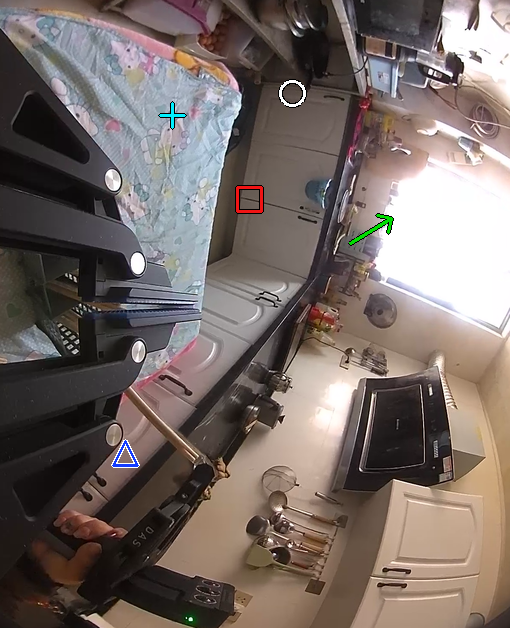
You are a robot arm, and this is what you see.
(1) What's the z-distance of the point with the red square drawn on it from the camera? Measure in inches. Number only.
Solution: 65.2
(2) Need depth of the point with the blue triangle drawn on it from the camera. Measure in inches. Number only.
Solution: 21.8
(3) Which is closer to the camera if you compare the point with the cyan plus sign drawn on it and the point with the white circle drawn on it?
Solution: point with the cyan plus sign drawn on it
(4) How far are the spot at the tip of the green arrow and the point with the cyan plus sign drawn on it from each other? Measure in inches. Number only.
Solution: 76.9
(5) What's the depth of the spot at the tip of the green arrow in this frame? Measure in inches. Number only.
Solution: 72.1
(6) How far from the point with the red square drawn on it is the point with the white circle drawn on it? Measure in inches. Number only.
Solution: 31.0
